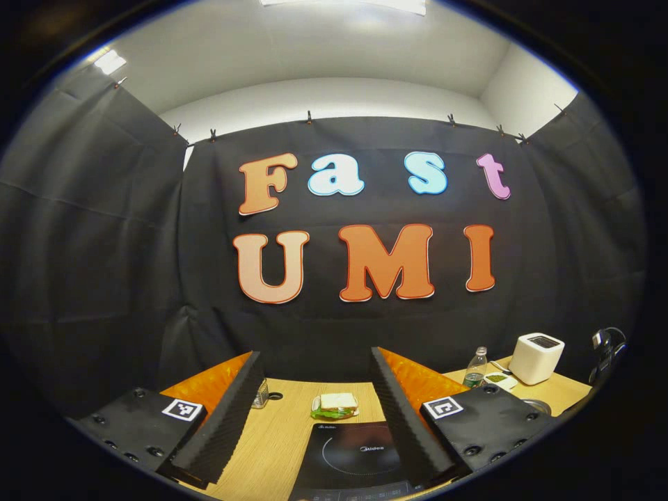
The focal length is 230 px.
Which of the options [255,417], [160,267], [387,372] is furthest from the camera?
[160,267]

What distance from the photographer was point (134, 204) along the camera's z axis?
54.4 cm

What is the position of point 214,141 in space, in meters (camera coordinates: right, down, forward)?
(-0.608, -0.659, 0.917)

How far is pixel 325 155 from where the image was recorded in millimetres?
860

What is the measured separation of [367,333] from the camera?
75.9 cm

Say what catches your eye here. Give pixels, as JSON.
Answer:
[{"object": "cooktop", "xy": [355, 456]}]

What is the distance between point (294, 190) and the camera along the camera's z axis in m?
0.837

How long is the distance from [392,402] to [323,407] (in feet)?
1.901

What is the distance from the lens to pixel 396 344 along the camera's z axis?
0.746 meters

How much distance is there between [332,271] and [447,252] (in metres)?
0.441

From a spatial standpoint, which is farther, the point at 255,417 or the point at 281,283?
the point at 281,283

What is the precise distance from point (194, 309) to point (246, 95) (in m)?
2.496

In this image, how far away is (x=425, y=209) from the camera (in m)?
0.794

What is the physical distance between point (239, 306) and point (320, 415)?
21.39 inches

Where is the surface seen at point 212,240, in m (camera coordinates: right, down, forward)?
(-0.505, -0.049, 0.833)

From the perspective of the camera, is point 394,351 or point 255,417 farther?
point 394,351

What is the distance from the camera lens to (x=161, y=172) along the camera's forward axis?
2.296 feet

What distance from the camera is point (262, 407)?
490 millimetres
